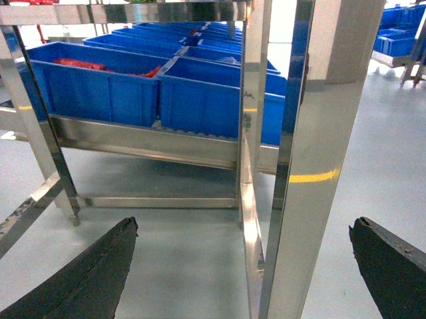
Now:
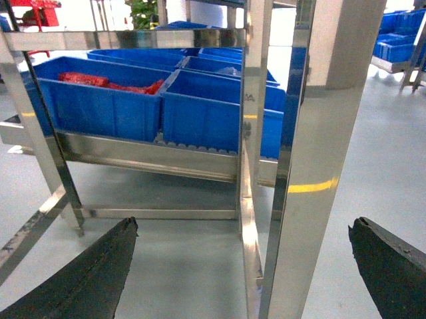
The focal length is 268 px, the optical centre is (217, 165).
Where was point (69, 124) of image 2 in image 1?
[64, 109]
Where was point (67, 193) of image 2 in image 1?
[62, 180]
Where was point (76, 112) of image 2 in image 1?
[71, 96]
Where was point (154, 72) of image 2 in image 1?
[152, 59]
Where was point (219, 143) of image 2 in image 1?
[218, 129]
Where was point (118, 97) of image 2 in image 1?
[115, 80]
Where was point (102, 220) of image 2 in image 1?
[98, 209]
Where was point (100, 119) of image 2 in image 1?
[96, 104]
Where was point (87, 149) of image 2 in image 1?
[83, 134]
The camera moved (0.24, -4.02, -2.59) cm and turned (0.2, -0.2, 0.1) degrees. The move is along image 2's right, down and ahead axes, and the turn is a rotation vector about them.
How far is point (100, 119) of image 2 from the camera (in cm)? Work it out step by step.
In image 1: (96, 104)
Lens distortion: small
Without the rotation = (96, 104) rotated by (-0.2, 0.2, -0.1) degrees = (97, 105)
Parallax in y = 105 − 119 = -14 px
Pixels from centre = 105 − 165 = -60 px
Depth = (focal length × move down − pixels from centre × move ahead) / parallax = (268 × (-4.02) − (-60) × (-2.59)) / (-14) = (-1077.36 − 155.4) / (-14) = -1232.76 / (-14) = 88.1 cm
